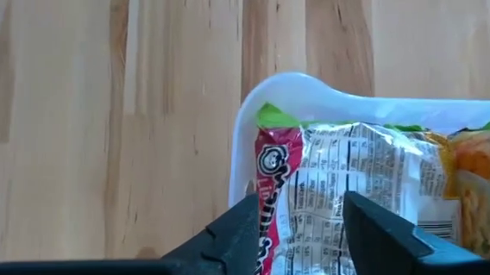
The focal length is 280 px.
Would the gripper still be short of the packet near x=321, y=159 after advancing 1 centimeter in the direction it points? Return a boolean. True
